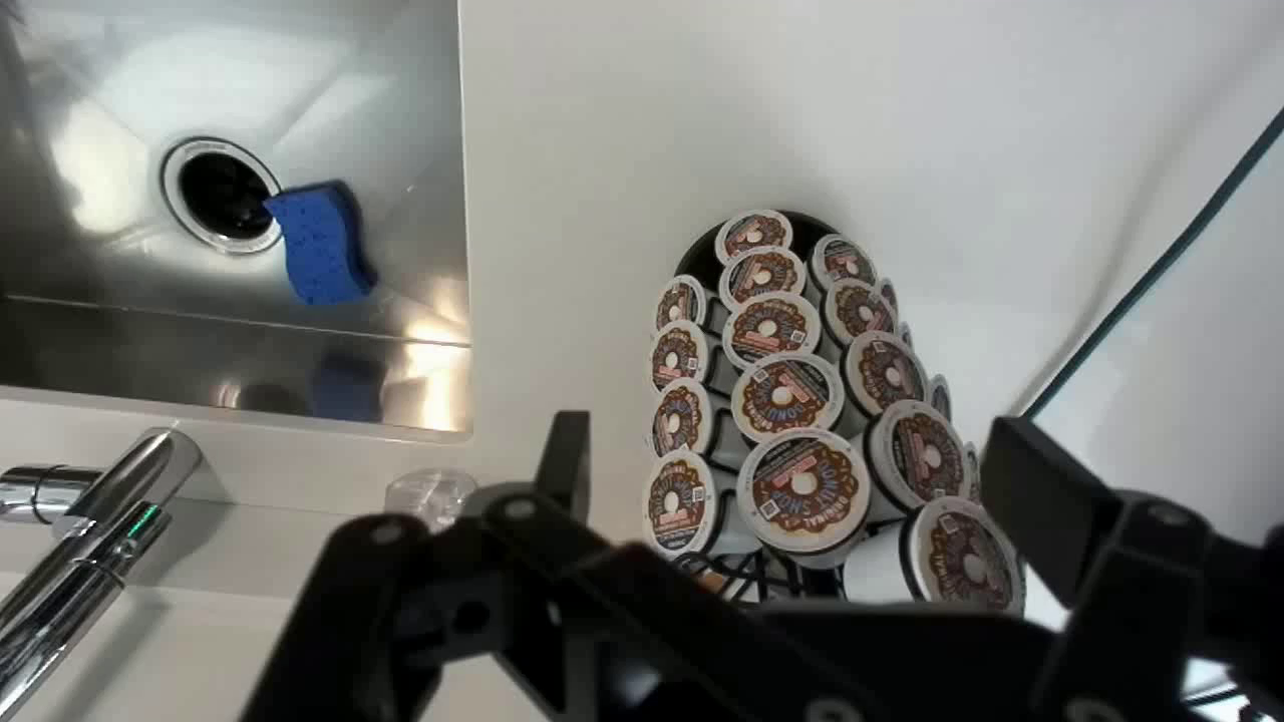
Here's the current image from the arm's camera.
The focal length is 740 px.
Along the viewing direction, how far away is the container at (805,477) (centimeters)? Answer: 27.9 cm
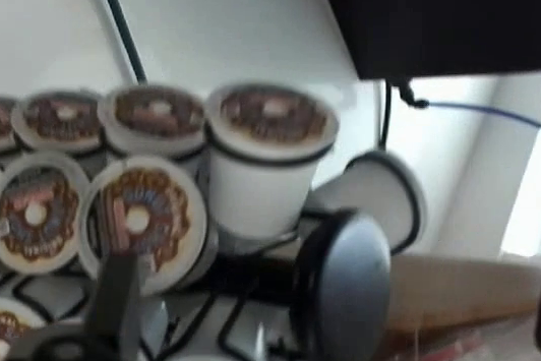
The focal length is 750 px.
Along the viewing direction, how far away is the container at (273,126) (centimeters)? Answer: 26.8 cm
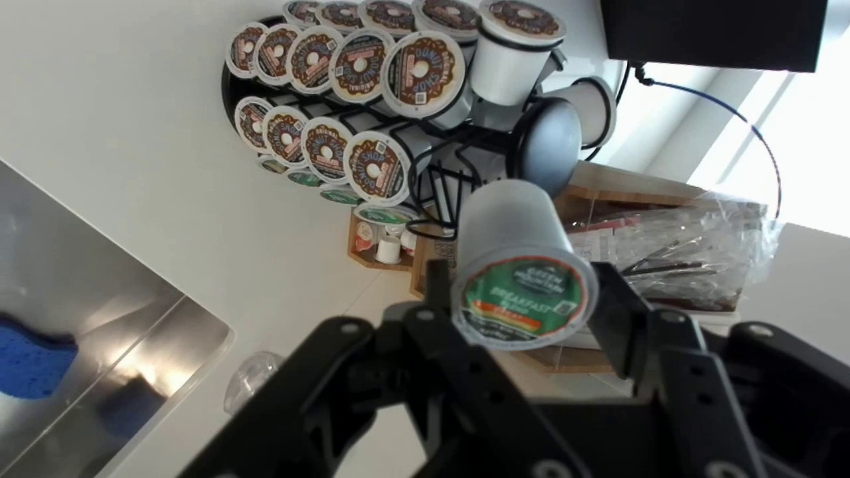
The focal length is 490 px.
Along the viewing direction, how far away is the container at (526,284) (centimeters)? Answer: 14.5 cm
